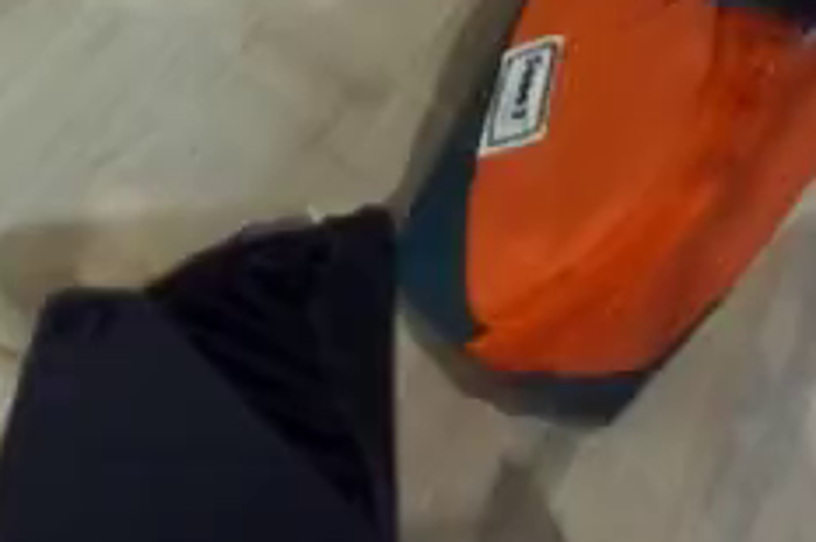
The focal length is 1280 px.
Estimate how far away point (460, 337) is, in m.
0.332
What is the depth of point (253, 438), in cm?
11.0
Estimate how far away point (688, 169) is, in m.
0.292
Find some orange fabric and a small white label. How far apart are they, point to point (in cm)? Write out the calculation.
Orange fabric: pixel (632, 208), depth ≈ 29.3 cm
Small white label: pixel (516, 131), depth ≈ 33.1 cm
Difference across the image ≈ 2.9 cm
Depth difference = 33.1 − 29.3 = 3.8 cm
Distance = √(difference across the image² + depth difference²) = √(2.9² + 3.8²) = 4.8 cm
